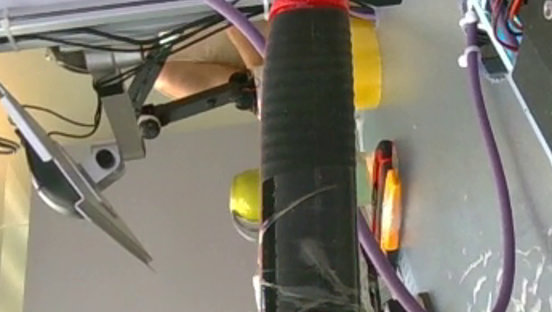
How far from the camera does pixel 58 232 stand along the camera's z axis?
2.539 m

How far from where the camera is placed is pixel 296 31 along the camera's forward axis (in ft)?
0.419

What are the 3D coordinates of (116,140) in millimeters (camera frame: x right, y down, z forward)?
(-199, -18, 892)

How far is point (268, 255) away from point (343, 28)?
44 mm

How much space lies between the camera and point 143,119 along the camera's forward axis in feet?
2.977

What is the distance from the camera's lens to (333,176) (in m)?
0.119

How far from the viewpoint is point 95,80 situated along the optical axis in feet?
2.645

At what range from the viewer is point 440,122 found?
0.569m

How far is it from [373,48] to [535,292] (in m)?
0.383

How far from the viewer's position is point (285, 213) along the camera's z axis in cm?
11.7

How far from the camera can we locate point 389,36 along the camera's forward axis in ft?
2.291

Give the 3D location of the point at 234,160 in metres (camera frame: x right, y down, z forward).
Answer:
(-0.151, 0.024, 2.625)

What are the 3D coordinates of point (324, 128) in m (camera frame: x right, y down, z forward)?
(0.008, -0.004, 0.121)

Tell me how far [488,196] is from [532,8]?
0.155 metres

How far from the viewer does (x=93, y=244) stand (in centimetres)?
248.5
